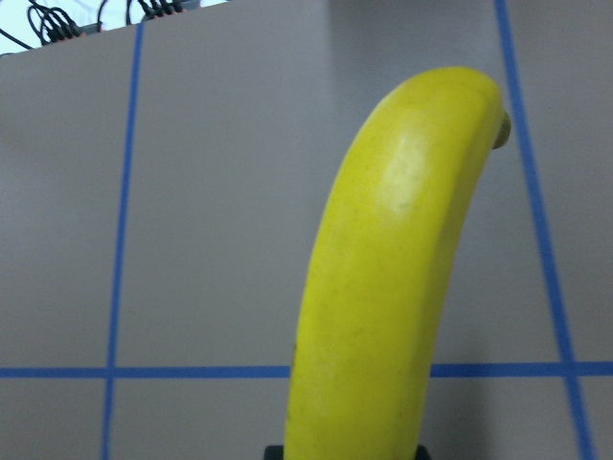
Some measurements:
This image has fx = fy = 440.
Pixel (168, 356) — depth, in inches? 16.4 in
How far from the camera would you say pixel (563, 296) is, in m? 0.339 m
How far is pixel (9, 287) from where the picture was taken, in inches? 19.3 in
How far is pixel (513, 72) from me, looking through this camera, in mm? 394 mm
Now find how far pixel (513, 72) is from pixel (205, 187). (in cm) 31.0 cm
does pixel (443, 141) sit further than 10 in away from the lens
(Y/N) N
